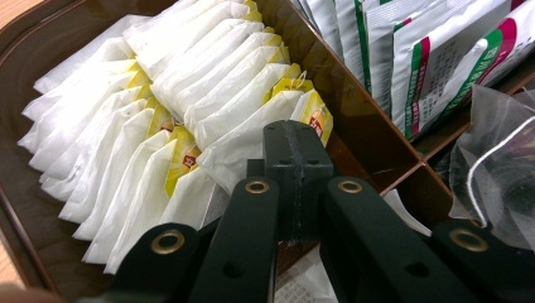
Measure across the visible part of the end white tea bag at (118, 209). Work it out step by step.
Actual size ~ 5.6 cm
Edge pixels: (92, 262), (158, 132)
Size in pixels = sqrt((158 - 92)**2 + (262 - 132)**2) = 146 px
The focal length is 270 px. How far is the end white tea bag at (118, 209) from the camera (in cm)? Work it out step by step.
Distance from the camera = focal length * actual size / size in pixels = 270 * 5.6 / 146 = 10.4 cm
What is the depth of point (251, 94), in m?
0.12
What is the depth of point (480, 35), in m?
0.11
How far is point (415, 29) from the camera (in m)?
0.10
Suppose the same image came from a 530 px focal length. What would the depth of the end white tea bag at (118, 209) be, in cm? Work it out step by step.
Distance from the camera = focal length * actual size / size in pixels = 530 * 5.6 / 146 = 20.3 cm
